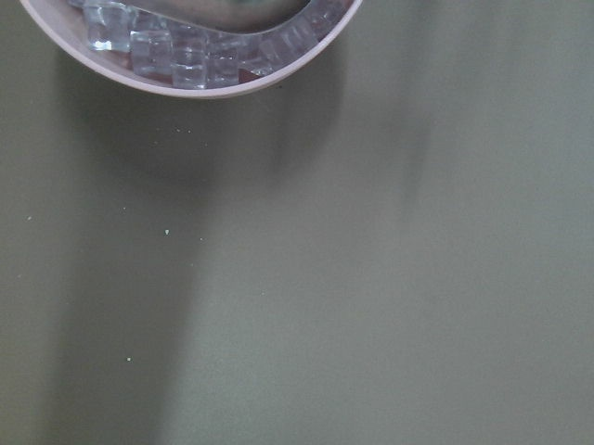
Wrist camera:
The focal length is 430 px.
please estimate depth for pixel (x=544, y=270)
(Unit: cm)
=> Its depth is about 33.0 cm.
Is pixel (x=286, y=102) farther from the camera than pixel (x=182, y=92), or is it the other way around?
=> Looks like pixel (x=286, y=102).
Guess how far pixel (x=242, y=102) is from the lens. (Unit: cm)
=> Roughly 31.3 cm.
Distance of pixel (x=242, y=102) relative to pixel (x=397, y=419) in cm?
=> 27.0 cm or so.
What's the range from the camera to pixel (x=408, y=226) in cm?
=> Pixel (x=408, y=226) sits about 32.4 cm away.
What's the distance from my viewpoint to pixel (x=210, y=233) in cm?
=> 31.7 cm or so.
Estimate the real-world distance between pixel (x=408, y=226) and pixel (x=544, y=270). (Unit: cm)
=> 11.2 cm
